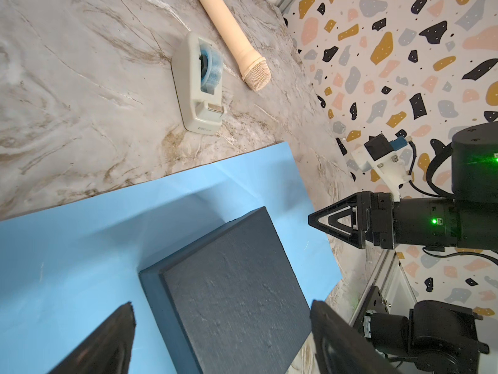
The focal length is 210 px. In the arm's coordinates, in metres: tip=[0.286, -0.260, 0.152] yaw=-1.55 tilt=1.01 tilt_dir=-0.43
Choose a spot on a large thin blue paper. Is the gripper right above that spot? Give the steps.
Large thin blue paper: pixel (29, 278)
Going straight down, the gripper lands at: (165, 310)
Gap right in the image: about -0.084 m
Gap up in the image: about 0.020 m
Image right, in the arm's axes = (cos(yaw), sin(yaw)) = (cos(-1.55), sin(-1.55)) = (0.021, -1.000)
Image up, in the arm's axes = (-sin(yaw), cos(yaw)) = (1.000, 0.021)
Move = gap right * image right + gap up * image up = -0.084 * (0.021, -1.000) + 0.020 * (1.000, 0.021) = (0.018, 0.084) m
Target = tip + move = (0.286, -0.260) + (0.018, 0.084) = (0.304, -0.176) m
Distance to move = sqrt(0.018^2 + 0.084^2) = 0.086 m
Lined up (within 0.02 m)? 0.086 >= 0.02, so no
